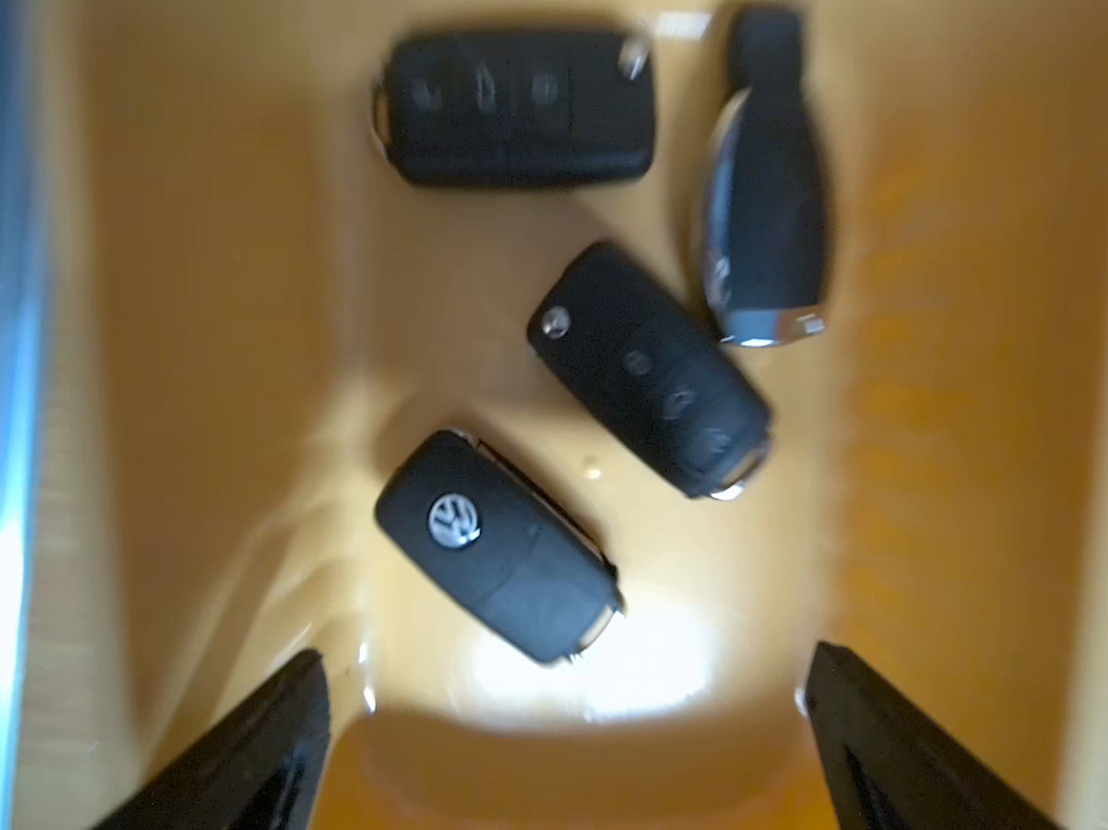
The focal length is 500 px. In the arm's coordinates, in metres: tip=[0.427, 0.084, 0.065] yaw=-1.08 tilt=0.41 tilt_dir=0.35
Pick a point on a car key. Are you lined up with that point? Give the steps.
Car key: pixel (646, 370)
Spot straight below the gripper: (554, 584)
Gap right in the image ≈ 0.024 m
Gap up in the image ≈ 0.053 m
Image right, in the arm's axes = (cos(yaw), sin(yaw)) = (cos(-1.08), sin(-1.08)) = (0.471, -0.882)
Image up, in the arm's axes = (-sin(yaw), cos(yaw)) = (0.882, 0.471)
Move = gap right * image right + gap up * image up = 0.024 * (0.471, -0.882) + 0.053 * (0.882, 0.471) = (0.058, 0.004) m
Target = tip + move = (0.427, 0.084) + (0.058, 0.004) = (0.485, 0.088) m
Length of the move = sqrt(0.058^2 + 0.004^2) = 0.058 m
Lined up (within 0.02 m)? 0.058 >= 0.02, so no
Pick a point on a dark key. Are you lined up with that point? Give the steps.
Dark key: pixel (522, 106)
Spot straight below the gripper: (554, 584)
Gap right in the image ≈ -0.006 m
Gap up in the image ≈ 0.113 m
Image right, in the arm's axes = (cos(yaw), sin(yaw)) = (cos(-1.08), sin(-1.08)) = (0.471, -0.882)
Image up, in the arm's axes = (-sin(yaw), cos(yaw)) = (0.882, 0.471)
Move = gap right * image right + gap up * image up = -0.006 * (0.471, -0.882) + 0.113 * (0.882, 0.471) = (0.097, 0.059) m
Target = tip + move = (0.427, 0.084) + (0.097, 0.059) = (0.524, 0.143) m
Length of the move = sqrt(0.097^2 + 0.059^2) = 0.114 m
Lined up (within 0.02 m)? 0.114 >= 0.02, so no
